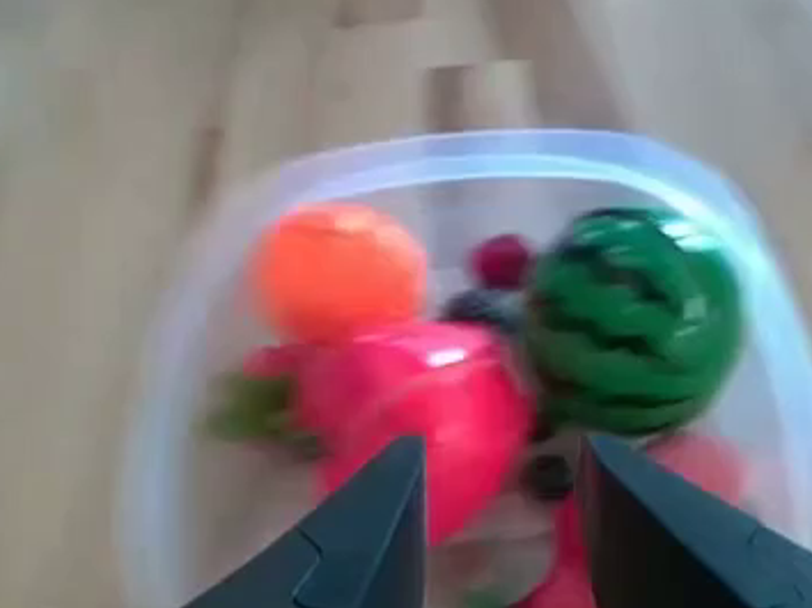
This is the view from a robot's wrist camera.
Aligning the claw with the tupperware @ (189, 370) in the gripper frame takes 9.3 cm left and 4.1 cm down.
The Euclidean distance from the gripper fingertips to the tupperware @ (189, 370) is 16.7 cm.
